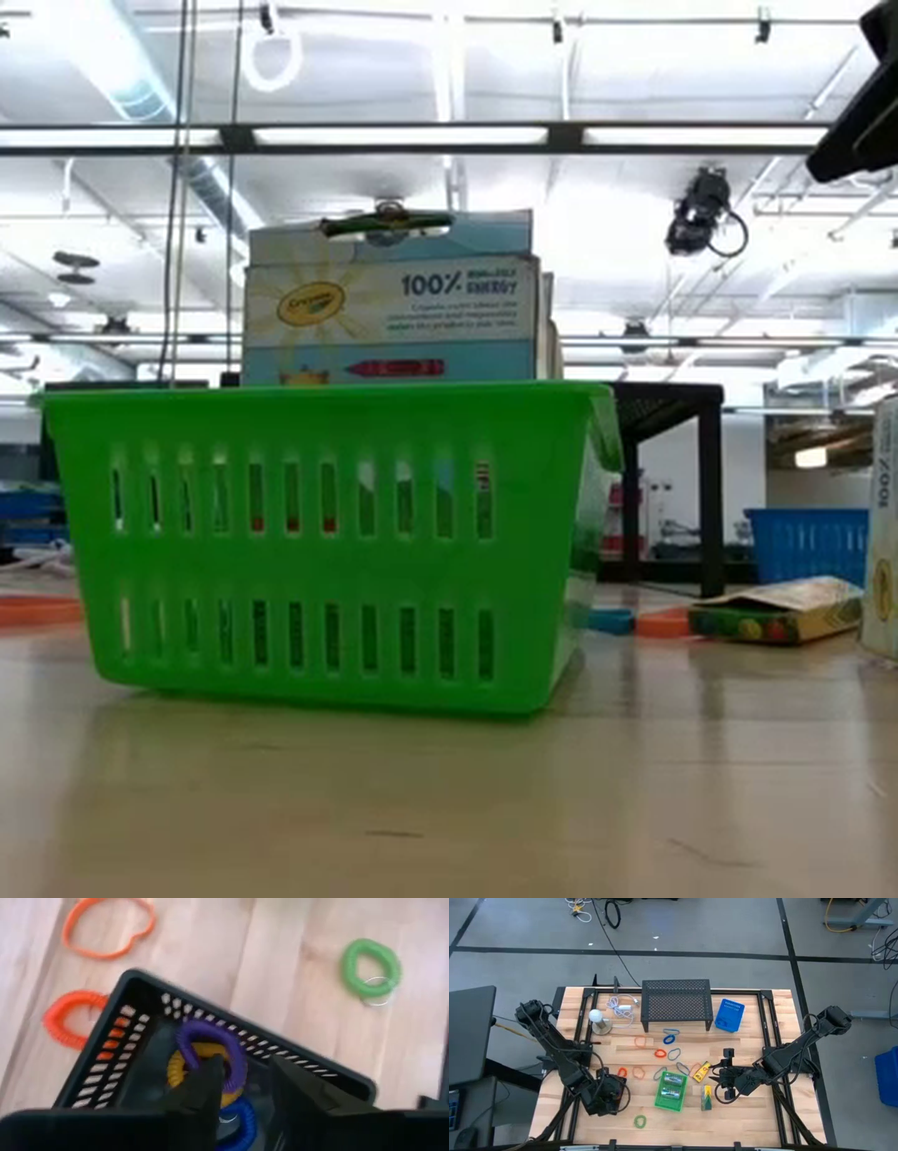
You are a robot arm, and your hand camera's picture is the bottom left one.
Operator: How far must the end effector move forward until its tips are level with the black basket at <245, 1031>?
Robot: About 0.027 meters, forward only.
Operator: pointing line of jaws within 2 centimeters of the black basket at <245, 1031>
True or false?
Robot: true
